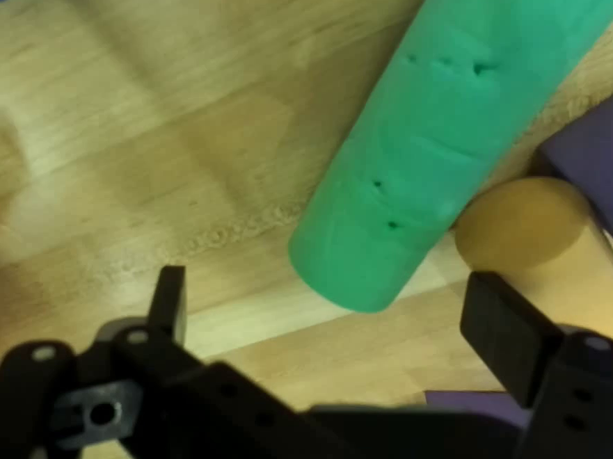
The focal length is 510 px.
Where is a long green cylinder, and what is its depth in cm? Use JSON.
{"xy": [502, 35], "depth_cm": 10.6}
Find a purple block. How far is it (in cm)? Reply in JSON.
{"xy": [611, 152], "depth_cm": 13.7}
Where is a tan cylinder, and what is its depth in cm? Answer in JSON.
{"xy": [530, 237], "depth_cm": 14.7}
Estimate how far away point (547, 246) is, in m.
0.14
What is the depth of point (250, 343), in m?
0.21
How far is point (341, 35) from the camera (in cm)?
14.1
